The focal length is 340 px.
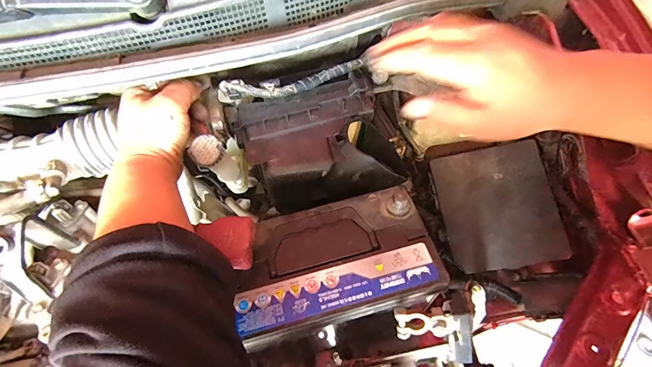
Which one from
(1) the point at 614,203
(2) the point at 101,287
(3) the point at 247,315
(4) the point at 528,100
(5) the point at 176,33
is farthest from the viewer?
(1) the point at 614,203

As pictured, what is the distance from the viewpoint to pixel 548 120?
0.28 metres

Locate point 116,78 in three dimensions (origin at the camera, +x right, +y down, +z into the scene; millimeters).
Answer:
(-206, -103, 332)

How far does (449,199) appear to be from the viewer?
47.6cm

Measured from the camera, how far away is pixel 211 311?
0.765 feet

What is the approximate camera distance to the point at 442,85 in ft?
0.94

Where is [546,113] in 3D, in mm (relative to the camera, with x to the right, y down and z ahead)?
(182, -58, 279)

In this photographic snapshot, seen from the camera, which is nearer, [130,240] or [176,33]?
[130,240]

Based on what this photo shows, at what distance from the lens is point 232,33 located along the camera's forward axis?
1.315 ft

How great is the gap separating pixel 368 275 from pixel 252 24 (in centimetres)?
31.6

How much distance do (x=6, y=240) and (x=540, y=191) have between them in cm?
62.9

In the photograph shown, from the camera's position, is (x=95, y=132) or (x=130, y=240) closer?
(x=130, y=240)

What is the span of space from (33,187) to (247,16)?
316 millimetres

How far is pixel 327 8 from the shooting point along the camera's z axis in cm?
42.4

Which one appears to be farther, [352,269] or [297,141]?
[297,141]

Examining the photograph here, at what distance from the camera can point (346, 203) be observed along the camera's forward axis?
1.273 ft

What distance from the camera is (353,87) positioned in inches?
16.57

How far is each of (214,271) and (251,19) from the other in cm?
29.5

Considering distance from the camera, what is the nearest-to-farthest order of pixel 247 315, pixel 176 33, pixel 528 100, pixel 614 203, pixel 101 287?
pixel 101 287 → pixel 528 100 → pixel 247 315 → pixel 176 33 → pixel 614 203

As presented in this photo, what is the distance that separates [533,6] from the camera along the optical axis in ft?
1.41

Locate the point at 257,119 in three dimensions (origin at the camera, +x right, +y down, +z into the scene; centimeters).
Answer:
(-8.1, -7.6, 40.5)

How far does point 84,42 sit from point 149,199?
0.21 m

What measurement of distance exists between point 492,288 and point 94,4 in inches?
23.32
